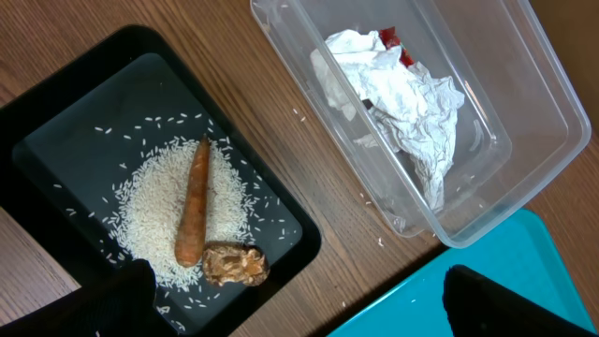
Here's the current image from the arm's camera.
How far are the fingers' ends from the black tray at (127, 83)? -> About 285 mm from the black tray.
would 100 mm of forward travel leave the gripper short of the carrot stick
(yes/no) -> yes
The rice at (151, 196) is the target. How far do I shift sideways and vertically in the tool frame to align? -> The gripper should go 147 mm left and 83 mm down.
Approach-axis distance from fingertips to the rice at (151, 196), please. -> That'd be 185 mm.
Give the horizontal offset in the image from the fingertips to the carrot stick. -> It's 100 mm left.
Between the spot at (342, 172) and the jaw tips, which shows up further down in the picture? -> In the picture, the jaw tips appear further down.
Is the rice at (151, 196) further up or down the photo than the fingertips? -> The rice at (151, 196) is further up in the photo.
